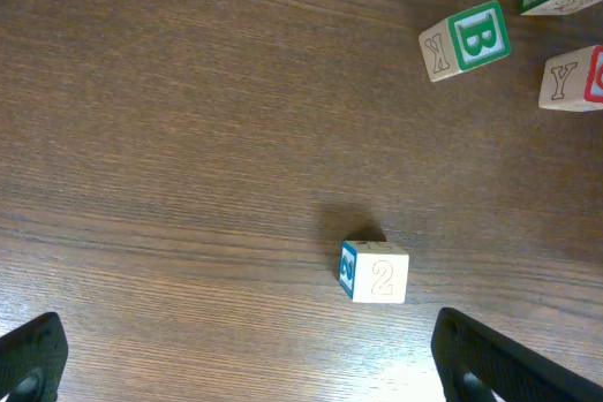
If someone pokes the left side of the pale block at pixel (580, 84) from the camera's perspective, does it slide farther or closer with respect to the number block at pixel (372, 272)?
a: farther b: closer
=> a
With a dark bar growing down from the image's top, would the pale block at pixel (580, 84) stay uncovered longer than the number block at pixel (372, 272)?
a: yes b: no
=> b
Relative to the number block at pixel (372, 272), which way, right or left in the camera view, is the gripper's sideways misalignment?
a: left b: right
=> a
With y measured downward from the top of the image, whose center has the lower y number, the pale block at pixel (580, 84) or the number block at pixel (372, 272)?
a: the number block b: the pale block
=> b
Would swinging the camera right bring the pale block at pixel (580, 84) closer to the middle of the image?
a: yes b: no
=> a
